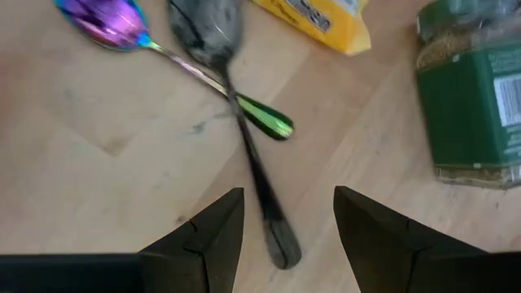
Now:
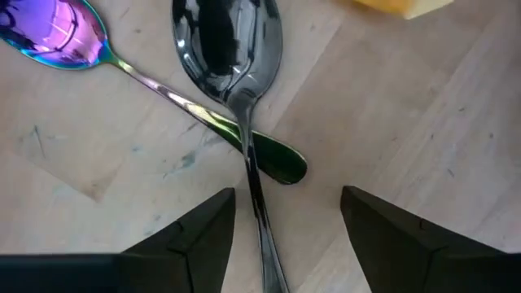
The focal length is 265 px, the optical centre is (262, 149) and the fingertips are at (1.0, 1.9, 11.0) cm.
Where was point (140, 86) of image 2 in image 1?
[171, 66]
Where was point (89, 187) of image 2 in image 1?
[109, 144]
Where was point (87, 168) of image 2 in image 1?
[110, 129]
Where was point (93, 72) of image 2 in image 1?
[132, 55]
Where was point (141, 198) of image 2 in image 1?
[154, 157]
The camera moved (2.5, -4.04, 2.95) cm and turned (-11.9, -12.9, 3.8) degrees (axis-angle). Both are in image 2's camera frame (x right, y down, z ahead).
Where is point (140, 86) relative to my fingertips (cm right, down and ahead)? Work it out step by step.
In image 1: (171, 66)
Lens distortion: small
Corrected for the turn = (171, 66) rotated by (11.9, 12.9, -3.8) degrees = (222, 12)
Shift in x = 222 - 140 = 82 px
Pixels from centre = 222 - 262 = -40 px
Depth = (focal length * move right - pixels from centre * move ahead) / shift = (265 * 2.5 - (-40) * 2.95) / 82 = (662.5 - (-118)) / 82 = 780.5 / 82 = 9.5 cm
Right of the camera = (x - centre x) * depth / focal length = (140 - 262) * 9.5 / 265 = -4.4 cm
Down from the camera = (y - centre y) * depth / focal length = (86 - 149) * 9.5 / 265 = -2.3 cm
Offset = (right, down, depth) - fingertips = (-4.4, -2.3, 9.5) - (1.0, 1.9, 11.0) = (-5.4, -4.2, -1.5) cm
Between the fingers? no
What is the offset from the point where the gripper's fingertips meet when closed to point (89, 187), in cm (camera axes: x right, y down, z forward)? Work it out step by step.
In image 1: (109, 144)
Lens distortion: small
Corrected for the turn = (109, 144) rotated by (11.9, 12.9, -3.8) degrees = (177, 99)
Shift in x = 177 - 89 = 88 px
Pixels from centre = 177 - 262 = -85 px
Depth = (focal length * move right - pixels from centre * move ahead) / shift = (265 * 2.5 - (-85) * 2.95) / 88 = (662.5 - (-250.75)) / 88 = 913.25 / 88 = 10.4 cm
Right of the camera = (x - centre x) * depth / focal length = (89 - 262) * 10.4 / 265 = -6.8 cm
Down from the camera = (y - centre y) * depth / focal length = (187 - 149) * 10.4 / 265 = 1.5 cm
Offset = (right, down, depth) - fingertips = (-6.8, 1.5, 10.4) - (1.0, 1.9, 11.0) = (-7.8, -0.4, -0.6) cm
Between the fingers? no
